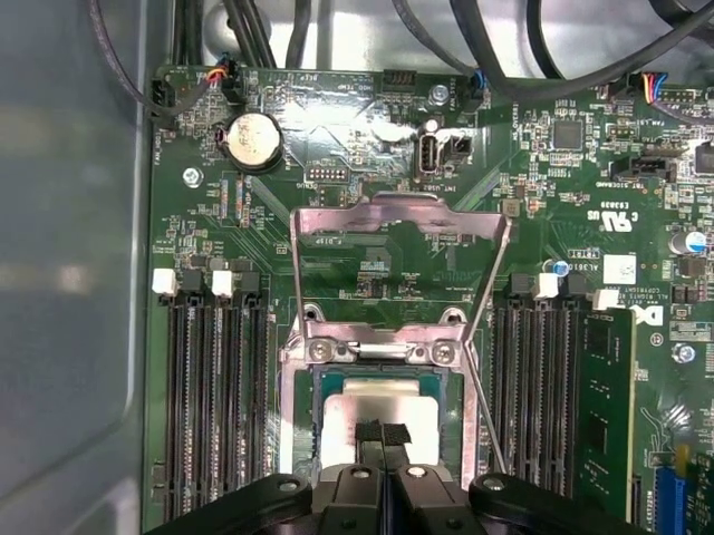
**What is the Euclidean distance between the open socket at (304, 385) and the cpu at (385, 398), in m?**
0.032 metres

**Camera-to-surface at (500, 326) range, in m?**
0.172 metres

**Please tell me the depth of the cpu at (385, 398) as seen from the camera. Use m.**
0.164 metres

**distance camera the open socket at (304, 385)
Use m.**
0.169 metres

**Depth estimate for the surface at (89, 489), please. Use m.**
0.139 metres

